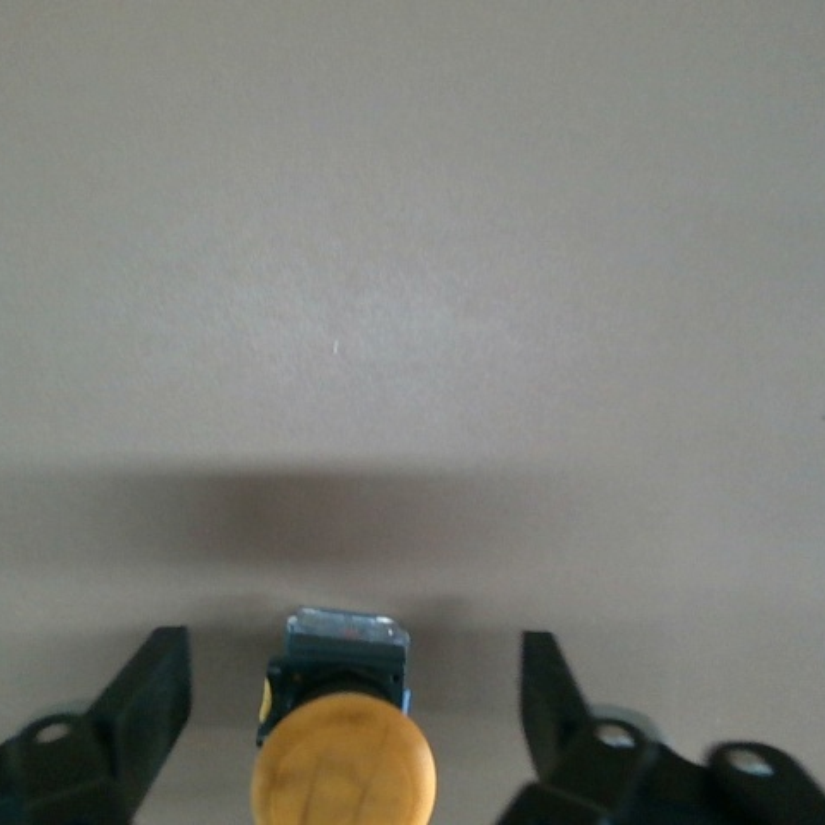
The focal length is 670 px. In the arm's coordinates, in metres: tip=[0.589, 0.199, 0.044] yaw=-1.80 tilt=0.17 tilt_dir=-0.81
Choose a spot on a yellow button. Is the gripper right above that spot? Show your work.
Yellow button: at (344, 767)
Where the gripper would land: (357, 630)
Offset right in the image ≈ -0.005 m
Offset up in the image ≈ -0.014 m
Image right, in the arm's axes = (cos(yaw), sin(yaw)) = (cos(-1.80), sin(-1.80)) = (-0.227, -0.974)
Image up, in the arm's axes = (-sin(yaw), cos(yaw)) = (0.974, -0.227)
Move = offset right × image right + offset up × image up = -0.005 × (-0.227, -0.974) + (-0.014) × (0.974, -0.227) = (-0.013, 0.008) m
New position = tip + move = (0.589, 0.199) + (-0.013, 0.008) = (0.576, 0.207) m
Distance to move = √((-0.013)² + 0.008²) = 0.015 m
Lined up (within 0.02 m)? 0.015 < 0.02, so yes
